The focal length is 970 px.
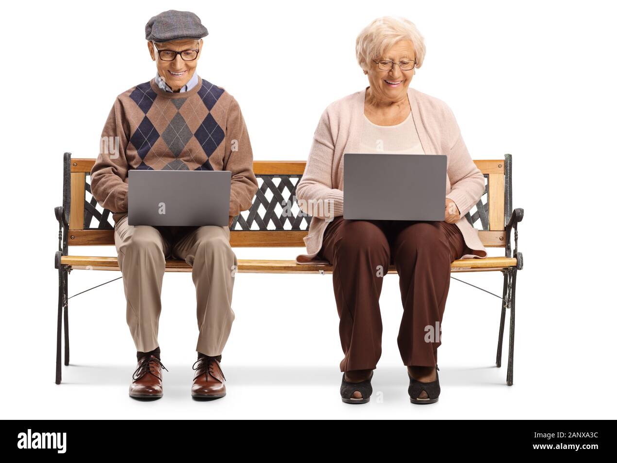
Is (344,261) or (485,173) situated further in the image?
(485,173)

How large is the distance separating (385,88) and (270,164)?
2.70ft

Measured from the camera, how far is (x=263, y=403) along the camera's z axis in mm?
3963

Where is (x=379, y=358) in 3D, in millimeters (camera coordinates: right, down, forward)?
(293, 522, 3990)

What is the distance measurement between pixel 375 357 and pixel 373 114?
1.12 m

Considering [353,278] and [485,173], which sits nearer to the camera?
[353,278]

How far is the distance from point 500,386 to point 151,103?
2.02m

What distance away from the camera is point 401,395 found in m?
4.08

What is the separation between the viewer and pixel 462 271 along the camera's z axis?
4305 mm

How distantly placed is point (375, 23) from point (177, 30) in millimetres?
862

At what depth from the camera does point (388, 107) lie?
436 cm

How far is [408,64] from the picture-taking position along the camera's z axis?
166 inches

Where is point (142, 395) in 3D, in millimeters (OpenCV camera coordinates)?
(-684, 679, 3999)

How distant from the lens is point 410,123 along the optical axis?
4340 millimetres

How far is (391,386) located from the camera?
423cm

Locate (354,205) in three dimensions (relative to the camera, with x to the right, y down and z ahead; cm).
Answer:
(19, -11, 396)

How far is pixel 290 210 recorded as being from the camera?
4824mm

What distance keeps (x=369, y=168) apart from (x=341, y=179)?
35 cm

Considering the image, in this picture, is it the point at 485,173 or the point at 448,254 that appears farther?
the point at 485,173

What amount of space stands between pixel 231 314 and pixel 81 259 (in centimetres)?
73

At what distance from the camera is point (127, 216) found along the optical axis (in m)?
4.35
